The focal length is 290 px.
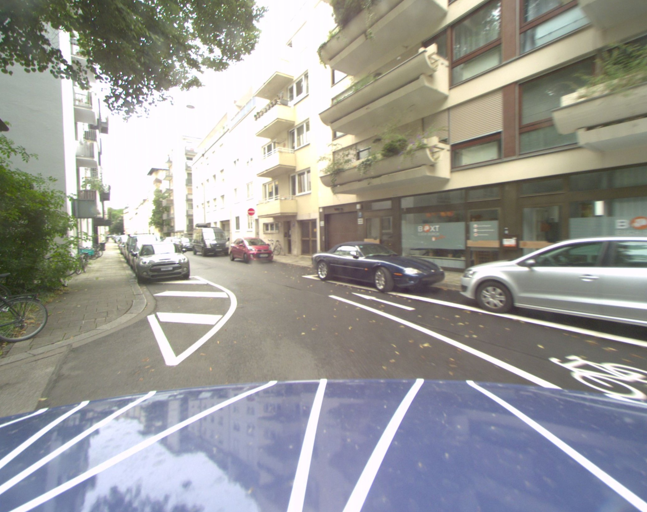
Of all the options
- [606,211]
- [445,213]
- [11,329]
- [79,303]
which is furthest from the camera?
[445,213]

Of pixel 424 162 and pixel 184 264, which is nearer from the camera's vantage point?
pixel 424 162

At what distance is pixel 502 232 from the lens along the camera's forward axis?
27.3ft

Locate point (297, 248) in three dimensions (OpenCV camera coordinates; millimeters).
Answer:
(-1689, -511, 18093)

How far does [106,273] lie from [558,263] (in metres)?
16.9

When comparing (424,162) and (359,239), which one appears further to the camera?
(359,239)

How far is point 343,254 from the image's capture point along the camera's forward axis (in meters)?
9.04

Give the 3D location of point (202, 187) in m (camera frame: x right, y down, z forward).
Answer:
(-17.01, -9.59, 39.54)

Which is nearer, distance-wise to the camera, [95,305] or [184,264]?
[95,305]

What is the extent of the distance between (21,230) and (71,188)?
7.80 meters

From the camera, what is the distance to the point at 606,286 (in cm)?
406

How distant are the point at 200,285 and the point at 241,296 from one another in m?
2.88

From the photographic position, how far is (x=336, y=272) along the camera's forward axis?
8.74 m

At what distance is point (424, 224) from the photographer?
12.3m

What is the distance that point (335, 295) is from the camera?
769 cm

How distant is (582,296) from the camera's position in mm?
4242

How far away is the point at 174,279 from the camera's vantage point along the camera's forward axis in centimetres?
1024

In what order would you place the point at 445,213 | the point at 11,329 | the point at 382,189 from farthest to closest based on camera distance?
the point at 382,189, the point at 445,213, the point at 11,329

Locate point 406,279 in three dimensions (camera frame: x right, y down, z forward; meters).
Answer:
(1.96, 0.54, 6.83)

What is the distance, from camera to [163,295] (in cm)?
854

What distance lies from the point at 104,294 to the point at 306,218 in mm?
10601

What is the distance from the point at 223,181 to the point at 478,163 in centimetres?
2869

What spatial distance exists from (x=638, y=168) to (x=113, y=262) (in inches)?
993
